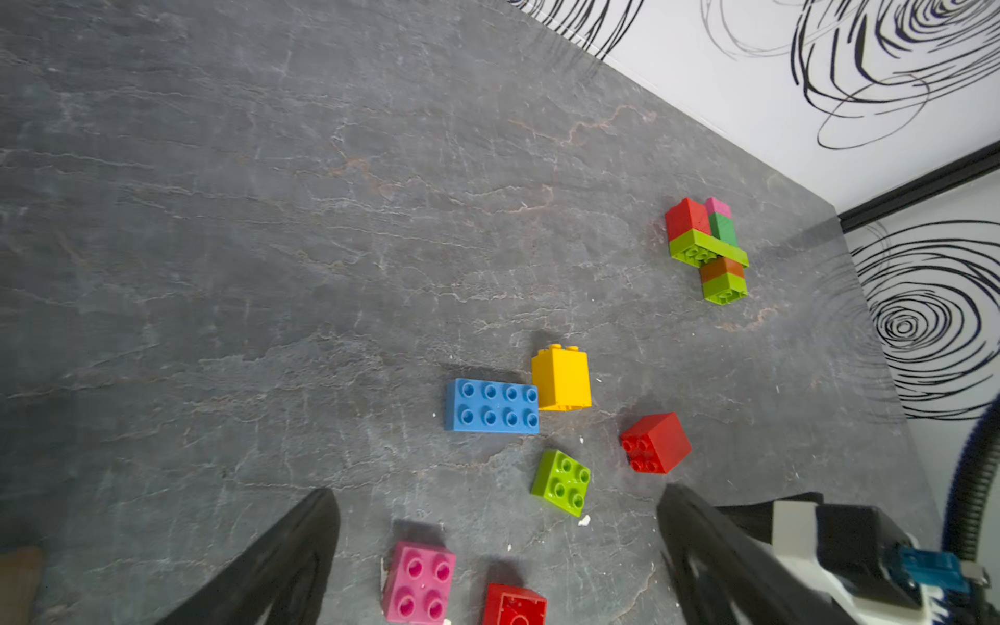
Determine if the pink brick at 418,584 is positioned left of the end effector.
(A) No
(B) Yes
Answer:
B
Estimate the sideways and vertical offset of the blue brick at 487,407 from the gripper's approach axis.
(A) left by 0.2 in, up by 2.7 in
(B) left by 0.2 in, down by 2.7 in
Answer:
B
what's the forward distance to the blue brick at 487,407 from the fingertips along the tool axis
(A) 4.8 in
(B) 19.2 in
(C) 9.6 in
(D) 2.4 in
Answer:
A
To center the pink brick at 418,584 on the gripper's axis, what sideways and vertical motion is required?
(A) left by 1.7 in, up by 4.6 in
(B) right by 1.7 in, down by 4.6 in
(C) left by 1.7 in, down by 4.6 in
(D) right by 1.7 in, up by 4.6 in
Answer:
C
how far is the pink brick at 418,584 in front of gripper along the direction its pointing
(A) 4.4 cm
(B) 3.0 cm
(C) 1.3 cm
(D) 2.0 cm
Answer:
A
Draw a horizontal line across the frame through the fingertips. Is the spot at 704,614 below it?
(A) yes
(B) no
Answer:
A
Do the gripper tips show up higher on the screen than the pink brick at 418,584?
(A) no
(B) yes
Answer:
B
